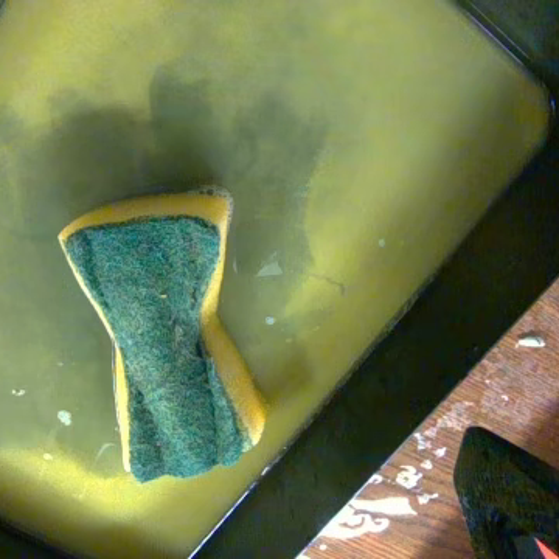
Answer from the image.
The green sponge @ (143, 247) is the target. How far do I shift sideways and vertically to align? Measure in cm. Use signs: + is right and down.
[-1.9, -1.6]
Is the green sponge @ (143, 247) beyond where the jaws end up after a 20 centimetres advance along their pointing direction? Write 1 for yes and 0 for no.
0
